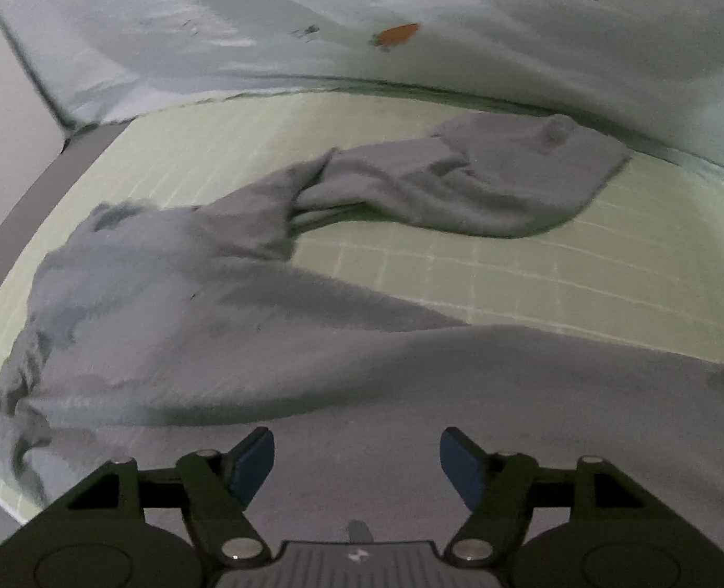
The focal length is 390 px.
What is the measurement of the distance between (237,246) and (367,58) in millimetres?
338

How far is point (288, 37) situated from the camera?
0.46 meters

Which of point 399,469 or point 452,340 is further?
point 452,340

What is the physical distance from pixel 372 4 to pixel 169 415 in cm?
49.4

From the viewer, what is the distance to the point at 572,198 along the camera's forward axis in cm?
38.0

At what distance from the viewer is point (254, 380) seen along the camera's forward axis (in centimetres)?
26.6

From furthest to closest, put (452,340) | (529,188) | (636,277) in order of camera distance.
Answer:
(529,188) → (636,277) → (452,340)

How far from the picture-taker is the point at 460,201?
0.36 m

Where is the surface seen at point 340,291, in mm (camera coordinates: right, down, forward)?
(-16, -2, 298)

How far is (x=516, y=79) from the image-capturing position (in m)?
0.44

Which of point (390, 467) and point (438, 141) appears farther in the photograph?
point (438, 141)

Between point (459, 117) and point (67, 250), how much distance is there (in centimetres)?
48.9

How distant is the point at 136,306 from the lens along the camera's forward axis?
1.025 feet

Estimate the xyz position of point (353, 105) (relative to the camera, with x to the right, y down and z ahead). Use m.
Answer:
(-0.012, -0.265, 0.501)

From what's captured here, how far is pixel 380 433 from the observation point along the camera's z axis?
245 mm

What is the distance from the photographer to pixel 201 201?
1.332ft

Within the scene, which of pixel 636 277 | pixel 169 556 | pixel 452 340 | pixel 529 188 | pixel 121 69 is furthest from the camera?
pixel 121 69

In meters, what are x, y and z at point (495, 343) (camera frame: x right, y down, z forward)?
(0.096, 0.035, 0.270)

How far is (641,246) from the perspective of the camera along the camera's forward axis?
342 mm

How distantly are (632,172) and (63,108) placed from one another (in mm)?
977

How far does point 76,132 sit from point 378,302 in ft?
2.51

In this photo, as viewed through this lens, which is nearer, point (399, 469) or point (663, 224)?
point (399, 469)

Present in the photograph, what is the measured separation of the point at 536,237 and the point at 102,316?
1.381 ft
